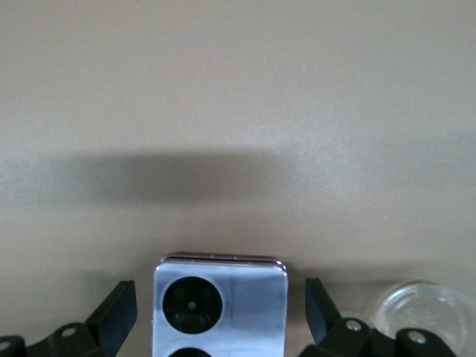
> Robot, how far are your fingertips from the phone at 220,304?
11 millimeters.
